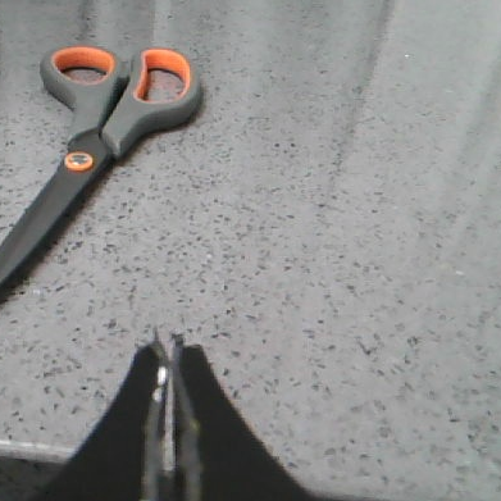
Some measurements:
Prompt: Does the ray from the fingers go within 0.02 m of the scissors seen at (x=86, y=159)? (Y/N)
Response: N

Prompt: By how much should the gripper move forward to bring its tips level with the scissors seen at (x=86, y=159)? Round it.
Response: About 0.13 m, forward only.

